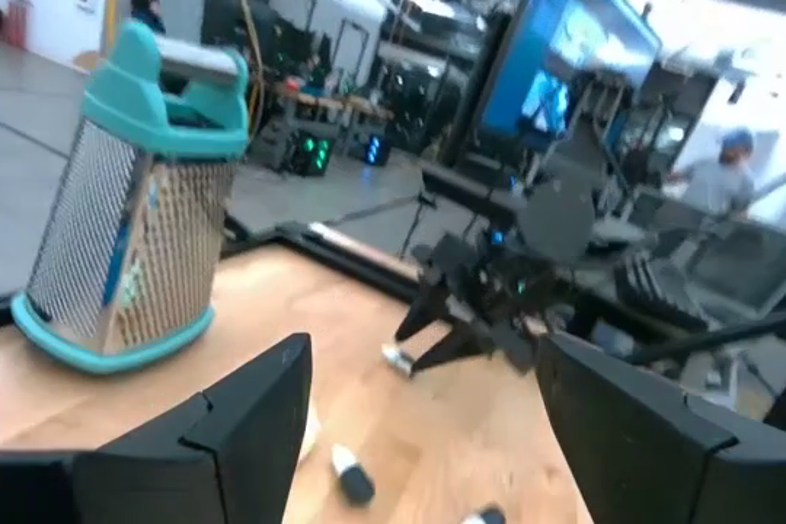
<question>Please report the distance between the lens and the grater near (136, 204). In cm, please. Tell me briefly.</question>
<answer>About 32.5 centimeters from the camera.</answer>
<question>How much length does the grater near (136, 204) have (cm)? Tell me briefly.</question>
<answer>I'd guess 26.0 centimeters.</answer>
